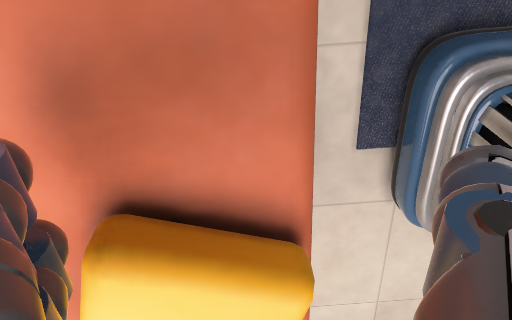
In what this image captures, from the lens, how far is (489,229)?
7.2 centimetres

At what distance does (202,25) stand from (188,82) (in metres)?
0.021

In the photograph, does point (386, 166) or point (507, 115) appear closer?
point (507, 115)

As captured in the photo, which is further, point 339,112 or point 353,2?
point 339,112

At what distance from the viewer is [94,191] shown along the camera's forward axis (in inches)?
6.19

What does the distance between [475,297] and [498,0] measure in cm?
101.3

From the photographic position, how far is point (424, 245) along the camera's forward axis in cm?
124.9

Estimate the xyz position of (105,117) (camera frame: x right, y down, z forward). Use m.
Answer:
(-0.059, -0.017, 0.139)

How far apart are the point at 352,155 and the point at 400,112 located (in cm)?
17.7

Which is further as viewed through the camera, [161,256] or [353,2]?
[353,2]

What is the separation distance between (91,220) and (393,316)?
1.556 m

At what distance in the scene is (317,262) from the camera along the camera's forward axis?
1.271m

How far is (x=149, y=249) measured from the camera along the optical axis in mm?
142

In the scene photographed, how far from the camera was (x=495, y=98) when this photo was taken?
71.7 cm

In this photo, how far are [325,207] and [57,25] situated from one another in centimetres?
108.0

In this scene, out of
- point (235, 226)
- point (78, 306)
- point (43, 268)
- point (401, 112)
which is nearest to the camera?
point (43, 268)

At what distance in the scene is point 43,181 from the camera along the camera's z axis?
0.153 meters

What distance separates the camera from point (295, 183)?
161 millimetres

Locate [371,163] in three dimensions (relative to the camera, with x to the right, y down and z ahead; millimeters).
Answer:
(344, 10, 1063)

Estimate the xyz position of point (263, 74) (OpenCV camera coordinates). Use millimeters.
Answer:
(3, -32, 133)

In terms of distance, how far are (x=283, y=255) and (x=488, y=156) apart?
0.090m

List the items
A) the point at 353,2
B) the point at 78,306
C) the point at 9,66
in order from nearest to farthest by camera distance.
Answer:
the point at 9,66 < the point at 78,306 < the point at 353,2

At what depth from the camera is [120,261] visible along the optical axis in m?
0.137
